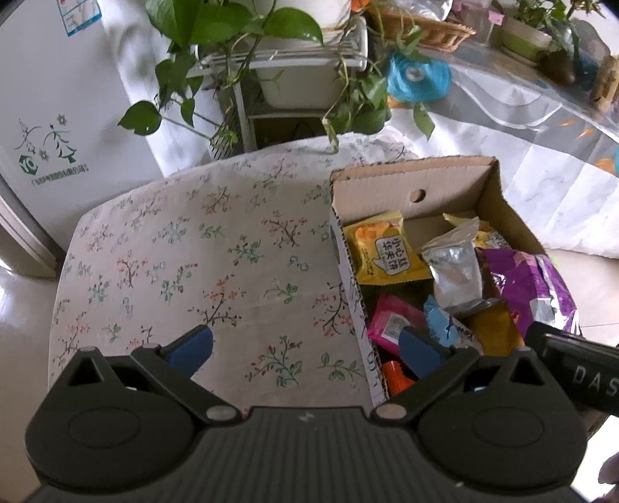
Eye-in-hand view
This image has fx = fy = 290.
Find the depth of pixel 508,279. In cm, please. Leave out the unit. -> 17.7
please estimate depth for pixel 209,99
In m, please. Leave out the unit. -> 0.505
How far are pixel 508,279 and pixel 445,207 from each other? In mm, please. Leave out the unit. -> 138
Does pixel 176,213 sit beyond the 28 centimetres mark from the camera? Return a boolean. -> True
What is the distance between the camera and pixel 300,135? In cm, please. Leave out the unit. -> 79.7
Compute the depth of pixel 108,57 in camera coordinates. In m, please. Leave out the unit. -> 0.218
